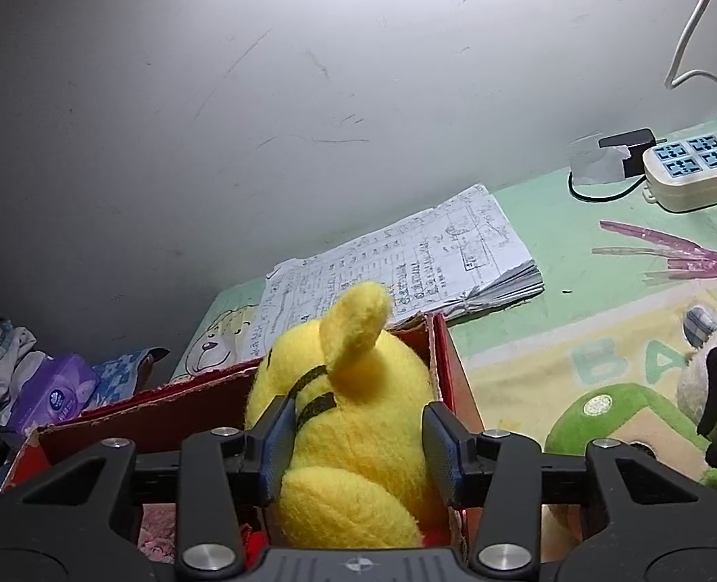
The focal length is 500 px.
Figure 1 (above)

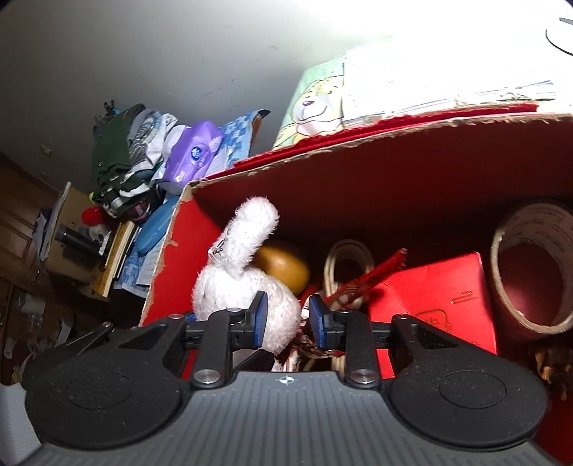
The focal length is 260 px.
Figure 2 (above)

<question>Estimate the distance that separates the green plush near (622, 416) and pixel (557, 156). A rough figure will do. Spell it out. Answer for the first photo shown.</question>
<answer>Forty-four centimetres</answer>
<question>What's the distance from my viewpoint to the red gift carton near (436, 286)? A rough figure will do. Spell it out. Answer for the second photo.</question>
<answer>Fourteen centimetres</answer>
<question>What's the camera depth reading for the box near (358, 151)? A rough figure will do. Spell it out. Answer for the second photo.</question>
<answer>Thirteen centimetres</answer>
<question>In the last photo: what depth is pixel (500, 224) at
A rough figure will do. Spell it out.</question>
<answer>Twelve centimetres</answer>
